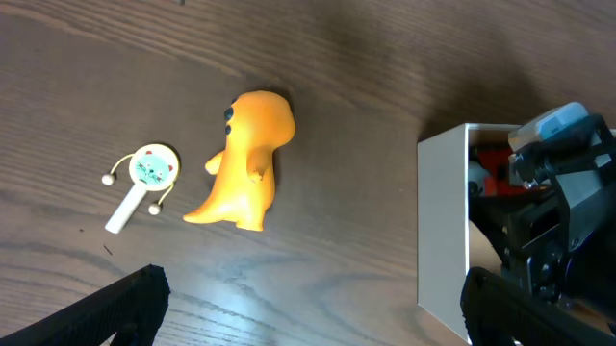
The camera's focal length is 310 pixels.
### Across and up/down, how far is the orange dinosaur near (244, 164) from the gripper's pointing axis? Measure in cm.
left 6.0cm / down 4.7cm

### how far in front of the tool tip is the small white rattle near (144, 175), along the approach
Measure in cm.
22.3cm

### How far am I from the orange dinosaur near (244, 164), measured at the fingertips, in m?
0.204m

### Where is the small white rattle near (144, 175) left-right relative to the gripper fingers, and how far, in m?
left 0.176m

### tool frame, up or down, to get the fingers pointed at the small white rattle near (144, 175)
down

